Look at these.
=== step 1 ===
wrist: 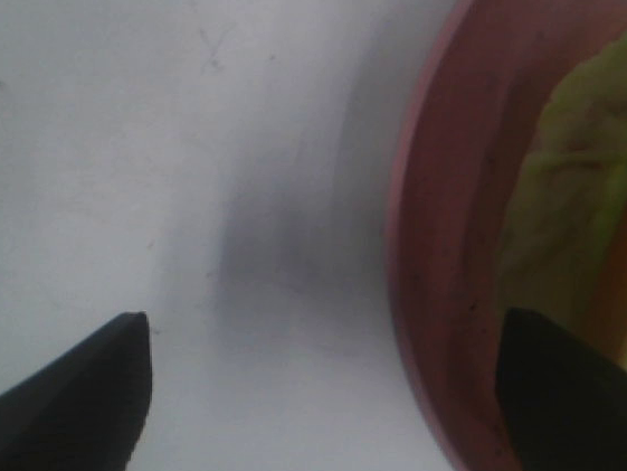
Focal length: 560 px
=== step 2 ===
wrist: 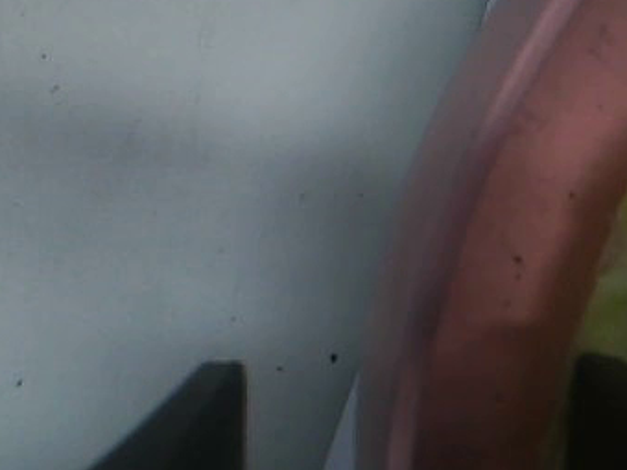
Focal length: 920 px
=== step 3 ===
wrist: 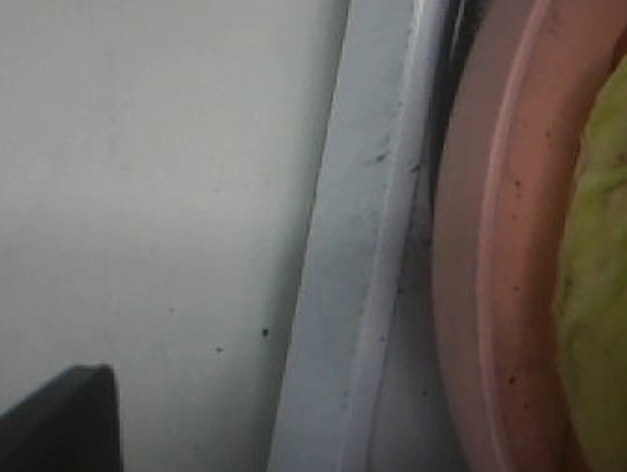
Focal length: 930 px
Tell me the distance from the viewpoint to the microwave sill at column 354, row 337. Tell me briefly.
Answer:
About 7.8 inches.
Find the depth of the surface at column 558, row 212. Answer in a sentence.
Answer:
Its depth is about 7.7 inches.
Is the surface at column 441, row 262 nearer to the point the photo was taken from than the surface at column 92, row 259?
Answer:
yep
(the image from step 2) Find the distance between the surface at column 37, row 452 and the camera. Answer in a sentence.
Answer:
The depth is 7.9 inches.
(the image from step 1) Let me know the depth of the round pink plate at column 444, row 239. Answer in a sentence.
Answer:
It's about 6.5 inches away.
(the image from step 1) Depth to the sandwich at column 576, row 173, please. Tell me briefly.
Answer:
5.6 inches from the camera.
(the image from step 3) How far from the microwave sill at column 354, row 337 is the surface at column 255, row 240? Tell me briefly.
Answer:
1.9 inches
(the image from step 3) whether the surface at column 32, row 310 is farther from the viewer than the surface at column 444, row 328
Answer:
yep
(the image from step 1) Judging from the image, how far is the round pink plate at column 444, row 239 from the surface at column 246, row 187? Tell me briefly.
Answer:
2.4 inches or so.
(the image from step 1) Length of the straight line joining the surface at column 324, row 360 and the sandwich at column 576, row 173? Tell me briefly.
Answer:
approx 3.6 inches
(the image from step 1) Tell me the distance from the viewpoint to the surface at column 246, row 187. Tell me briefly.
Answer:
6.6 inches, roughly.
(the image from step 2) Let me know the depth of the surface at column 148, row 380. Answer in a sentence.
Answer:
The surface at column 148, row 380 sits about 8.0 inches away.
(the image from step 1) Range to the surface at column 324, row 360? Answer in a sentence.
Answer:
I'd say 7.0 inches.
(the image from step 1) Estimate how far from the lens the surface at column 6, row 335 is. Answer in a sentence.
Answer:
I'd estimate 6.8 inches.
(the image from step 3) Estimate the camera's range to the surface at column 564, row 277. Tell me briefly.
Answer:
Estimated at 7.7 inches.
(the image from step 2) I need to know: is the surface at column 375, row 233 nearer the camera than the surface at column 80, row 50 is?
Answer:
nope
